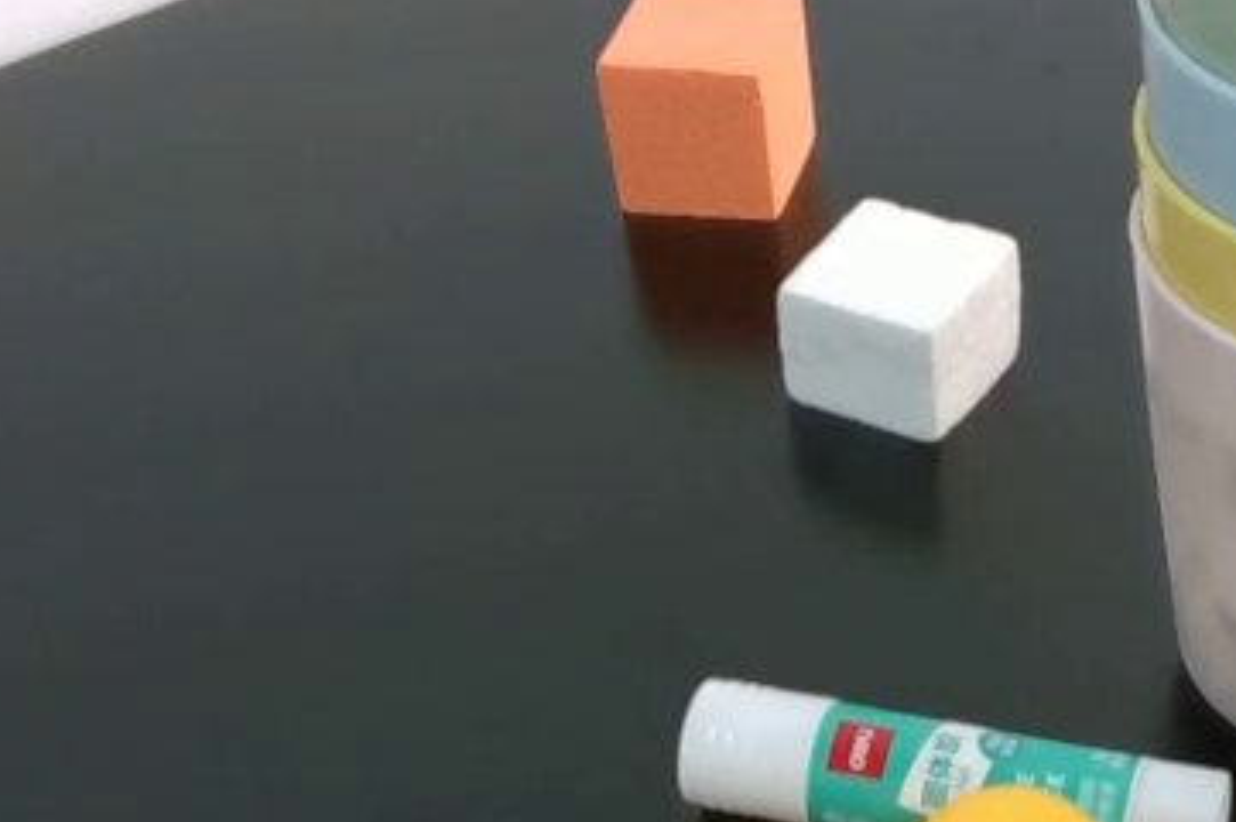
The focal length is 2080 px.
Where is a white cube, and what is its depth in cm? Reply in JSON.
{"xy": [898, 313], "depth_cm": 38.2}
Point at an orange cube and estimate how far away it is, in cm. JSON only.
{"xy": [707, 63], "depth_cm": 43.6}
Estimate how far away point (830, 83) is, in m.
0.51
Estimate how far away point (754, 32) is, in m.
0.44
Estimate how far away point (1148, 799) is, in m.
0.30
